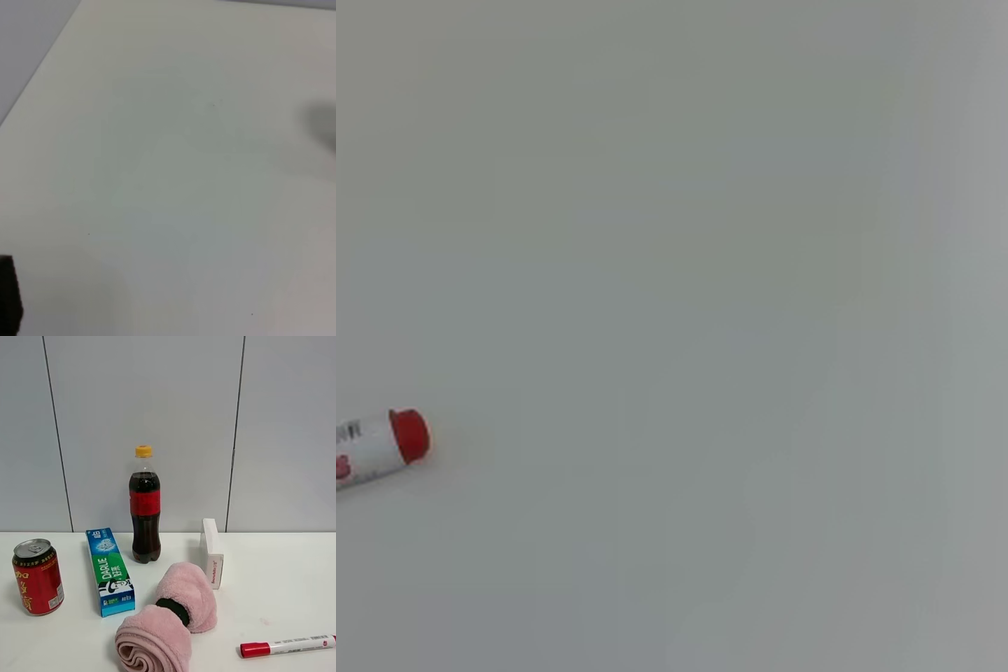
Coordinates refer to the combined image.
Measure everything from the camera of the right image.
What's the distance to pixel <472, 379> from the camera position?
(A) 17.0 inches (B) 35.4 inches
A
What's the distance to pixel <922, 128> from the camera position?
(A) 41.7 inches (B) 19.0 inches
B
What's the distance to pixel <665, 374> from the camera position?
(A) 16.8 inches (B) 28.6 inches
A
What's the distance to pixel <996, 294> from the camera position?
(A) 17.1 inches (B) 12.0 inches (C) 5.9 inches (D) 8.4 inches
A
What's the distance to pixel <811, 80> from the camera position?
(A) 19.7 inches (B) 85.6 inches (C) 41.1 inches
A
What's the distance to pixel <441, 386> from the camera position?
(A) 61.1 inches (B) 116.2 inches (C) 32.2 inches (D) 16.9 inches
D
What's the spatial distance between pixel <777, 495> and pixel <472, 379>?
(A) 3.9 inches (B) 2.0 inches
A
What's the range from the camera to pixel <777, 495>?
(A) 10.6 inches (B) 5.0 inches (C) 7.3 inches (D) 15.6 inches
D
